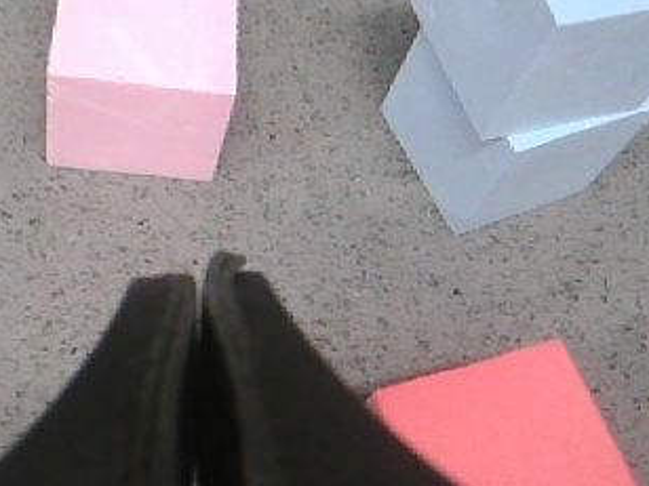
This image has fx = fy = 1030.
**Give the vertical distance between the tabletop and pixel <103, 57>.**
6.0 centimeters

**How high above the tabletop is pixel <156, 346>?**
23.9 centimeters

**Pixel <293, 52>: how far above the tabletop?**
0.0 centimeters

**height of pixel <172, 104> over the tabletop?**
5.1 centimeters

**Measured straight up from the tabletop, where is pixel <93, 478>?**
25.6 centimeters

